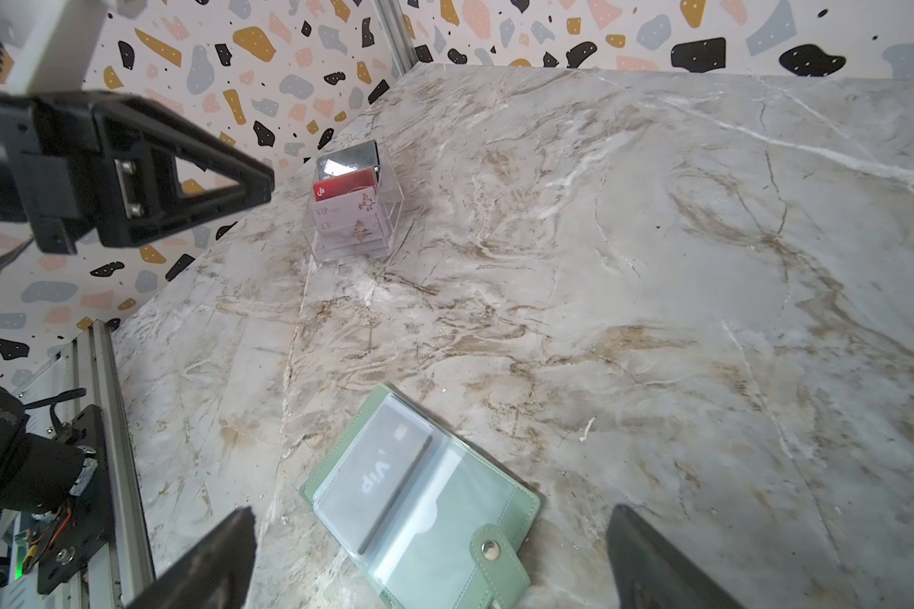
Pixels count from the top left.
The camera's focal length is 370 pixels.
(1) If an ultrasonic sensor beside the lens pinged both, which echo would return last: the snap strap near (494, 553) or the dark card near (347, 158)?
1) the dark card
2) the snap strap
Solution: 1
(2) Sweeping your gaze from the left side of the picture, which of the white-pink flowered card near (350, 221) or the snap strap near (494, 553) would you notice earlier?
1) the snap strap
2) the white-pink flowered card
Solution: 2
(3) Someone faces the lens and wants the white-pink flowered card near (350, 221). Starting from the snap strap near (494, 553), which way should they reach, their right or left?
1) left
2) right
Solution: 2
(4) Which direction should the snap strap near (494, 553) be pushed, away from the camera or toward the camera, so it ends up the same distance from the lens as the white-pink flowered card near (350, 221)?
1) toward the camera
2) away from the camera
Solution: 2
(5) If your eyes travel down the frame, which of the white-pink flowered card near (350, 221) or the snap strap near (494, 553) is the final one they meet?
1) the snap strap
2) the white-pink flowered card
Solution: 1
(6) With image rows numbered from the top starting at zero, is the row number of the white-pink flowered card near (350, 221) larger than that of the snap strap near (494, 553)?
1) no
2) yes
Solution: 1
